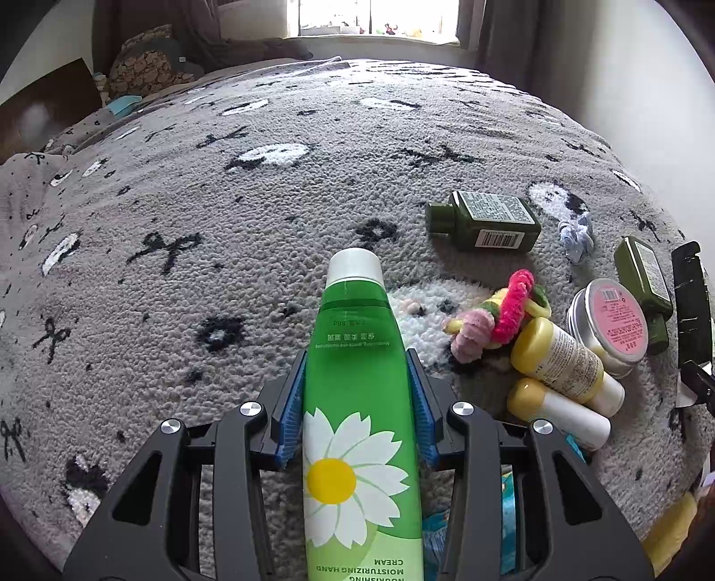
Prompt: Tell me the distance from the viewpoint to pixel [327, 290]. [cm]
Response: Looks like 12.3 cm.

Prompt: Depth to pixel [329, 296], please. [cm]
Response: That's 11.9 cm.

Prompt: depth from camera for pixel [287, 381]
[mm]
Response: 95 mm from the camera.

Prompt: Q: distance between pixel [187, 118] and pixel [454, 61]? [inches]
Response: Around 57.1 in, point to point.

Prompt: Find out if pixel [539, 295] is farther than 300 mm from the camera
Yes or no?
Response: no

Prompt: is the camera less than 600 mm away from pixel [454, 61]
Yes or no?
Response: no

